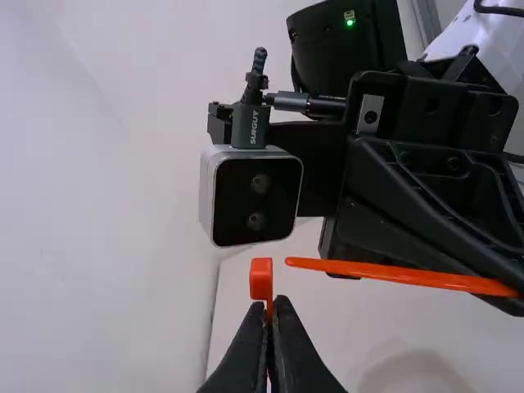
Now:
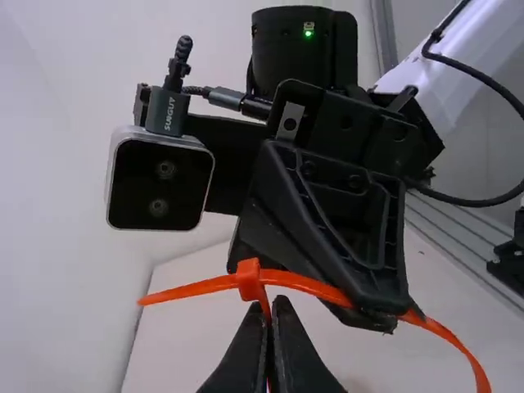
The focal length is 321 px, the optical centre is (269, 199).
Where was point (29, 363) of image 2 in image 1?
[129, 349]
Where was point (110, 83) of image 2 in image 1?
[159, 98]
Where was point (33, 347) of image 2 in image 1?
[130, 336]
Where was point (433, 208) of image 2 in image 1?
hidden
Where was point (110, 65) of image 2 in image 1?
[157, 81]
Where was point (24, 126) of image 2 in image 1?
[95, 148]
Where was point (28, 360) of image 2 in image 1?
[128, 347]
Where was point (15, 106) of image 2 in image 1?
[87, 131]
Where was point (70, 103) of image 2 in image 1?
[129, 122]
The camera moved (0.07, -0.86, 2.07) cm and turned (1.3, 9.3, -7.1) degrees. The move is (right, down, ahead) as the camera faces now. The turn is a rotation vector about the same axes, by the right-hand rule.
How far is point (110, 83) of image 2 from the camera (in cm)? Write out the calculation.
In image 1: (159, 98)
Lens distortion: small
Without the rotation = (159, 98) rotated by (-1.3, -9.3, 7.1) degrees = (112, 82)
Shift in x = 112 - 110 = 2 px, too small to triangulate
Estimated depth ~ 76.1 cm
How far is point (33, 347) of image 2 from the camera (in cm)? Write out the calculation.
In image 1: (130, 336)
Lens distortion: small
Without the rotation = (130, 336) rotated by (-1.3, -9.3, 7.1) degrees = (42, 335)
Shift in y = 335 - 347 = -12 px
Pixels from centre = 335 - 199 = 136 px
Depth = (focal length * move down - pixels from centre * move ahead) / shift = (321 * (-0.86) - 136 * 2.07) / (-12) = (-276.06 - 281.52) / (-12) = -557.58 / (-12) = 46.5 cm
